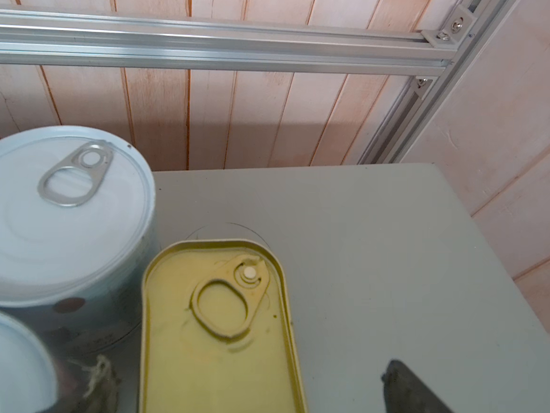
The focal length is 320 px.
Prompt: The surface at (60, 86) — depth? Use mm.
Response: Approximately 299 mm

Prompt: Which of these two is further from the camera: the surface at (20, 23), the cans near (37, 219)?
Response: The surface at (20, 23)

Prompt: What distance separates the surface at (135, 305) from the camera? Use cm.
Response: Approximately 13 cm

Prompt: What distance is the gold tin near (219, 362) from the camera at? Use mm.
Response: Approximately 109 mm

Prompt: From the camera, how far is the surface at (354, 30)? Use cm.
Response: Approximately 33 cm

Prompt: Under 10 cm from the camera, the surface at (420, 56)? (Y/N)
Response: N

